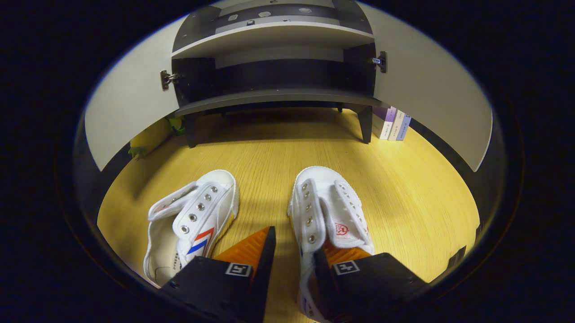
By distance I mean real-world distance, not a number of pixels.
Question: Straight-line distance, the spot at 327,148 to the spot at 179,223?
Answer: 0.317 m

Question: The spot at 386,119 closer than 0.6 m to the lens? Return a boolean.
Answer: True

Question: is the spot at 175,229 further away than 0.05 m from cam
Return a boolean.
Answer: True

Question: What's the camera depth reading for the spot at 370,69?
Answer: 0.219 m

